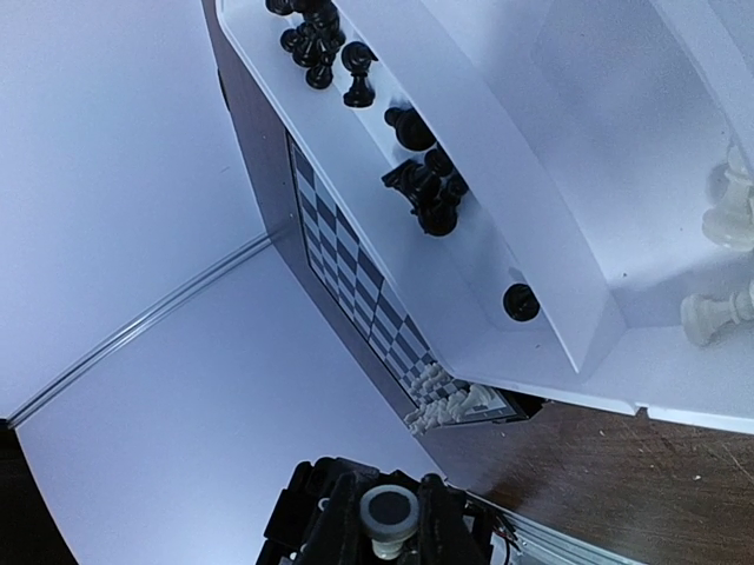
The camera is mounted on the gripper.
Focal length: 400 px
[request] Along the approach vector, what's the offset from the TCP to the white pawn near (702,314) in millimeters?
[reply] Roughly 15 mm ahead of the tips.
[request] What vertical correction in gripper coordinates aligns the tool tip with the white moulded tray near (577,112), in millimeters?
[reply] You'd move 92 mm up.
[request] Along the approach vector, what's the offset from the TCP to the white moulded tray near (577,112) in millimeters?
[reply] Roughly 52 mm ahead of the tips.
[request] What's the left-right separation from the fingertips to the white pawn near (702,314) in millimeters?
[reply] Approximately 90 mm right.
